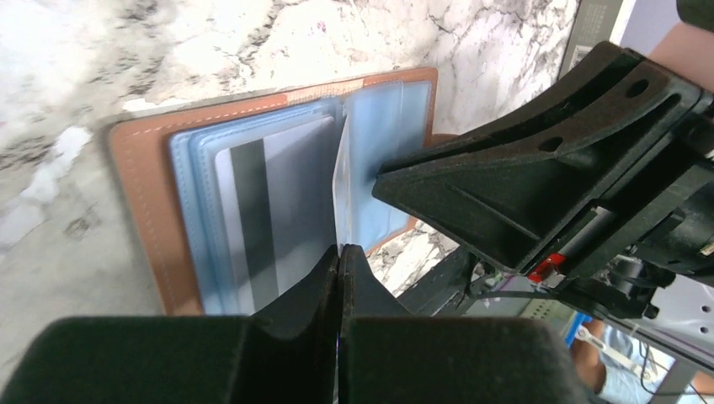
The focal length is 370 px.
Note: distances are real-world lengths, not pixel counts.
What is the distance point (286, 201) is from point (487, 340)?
0.12 m

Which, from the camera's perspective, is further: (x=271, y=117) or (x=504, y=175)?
(x=504, y=175)

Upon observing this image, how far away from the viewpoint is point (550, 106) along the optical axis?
0.16 m

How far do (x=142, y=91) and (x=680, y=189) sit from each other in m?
0.18

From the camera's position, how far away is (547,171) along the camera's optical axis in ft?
0.50

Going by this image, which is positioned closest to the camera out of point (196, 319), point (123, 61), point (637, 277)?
point (196, 319)

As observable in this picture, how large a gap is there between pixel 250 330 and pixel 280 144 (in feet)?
0.35

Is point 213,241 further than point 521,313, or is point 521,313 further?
point 521,313

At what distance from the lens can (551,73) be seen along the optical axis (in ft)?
1.16

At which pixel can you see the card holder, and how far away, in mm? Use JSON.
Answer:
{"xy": [138, 194], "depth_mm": 108}

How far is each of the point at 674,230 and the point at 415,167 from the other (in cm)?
11.3

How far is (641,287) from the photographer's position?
0.33 m

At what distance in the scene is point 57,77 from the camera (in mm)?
87

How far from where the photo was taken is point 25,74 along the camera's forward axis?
83 mm

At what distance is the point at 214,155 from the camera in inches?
4.49

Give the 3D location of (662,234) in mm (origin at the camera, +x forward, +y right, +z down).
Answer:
(156, 130, 12)

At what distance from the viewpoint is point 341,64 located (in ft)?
0.50

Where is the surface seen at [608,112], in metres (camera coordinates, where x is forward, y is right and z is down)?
(0.136, 0.093, -0.035)

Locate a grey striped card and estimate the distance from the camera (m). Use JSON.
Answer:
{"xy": [269, 210], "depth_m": 0.141}
